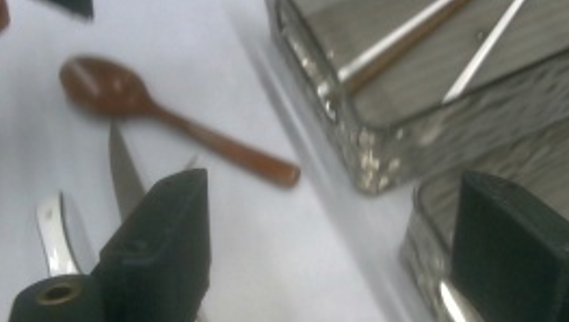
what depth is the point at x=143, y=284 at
Approximately 2.5 in.

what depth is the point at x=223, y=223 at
Approximately 10.9 in.

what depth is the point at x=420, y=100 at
Approximately 11.8 in.

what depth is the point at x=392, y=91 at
Approximately 12.1 in.

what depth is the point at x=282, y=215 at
Approximately 10.9 in.

